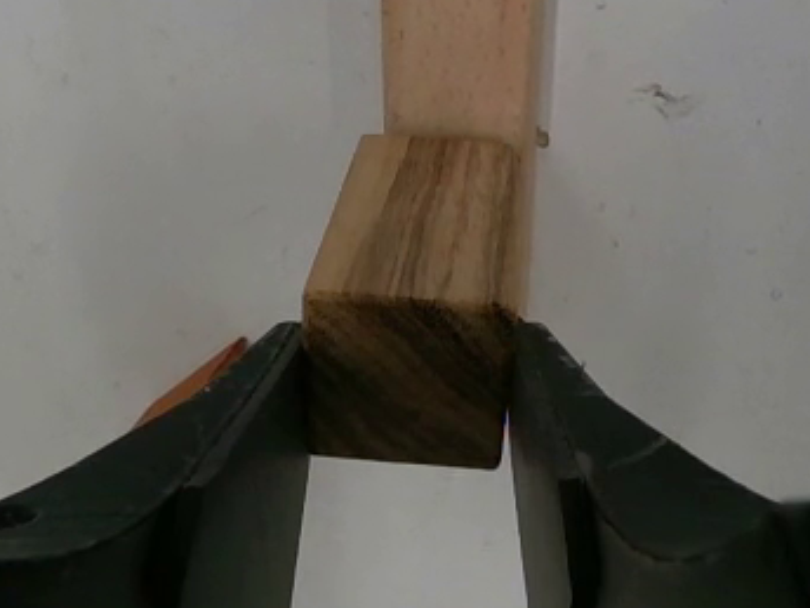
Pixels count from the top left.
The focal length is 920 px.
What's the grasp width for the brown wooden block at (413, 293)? I'd put it at 30 millimeters.
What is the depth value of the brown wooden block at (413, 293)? It's 131 millimeters away.
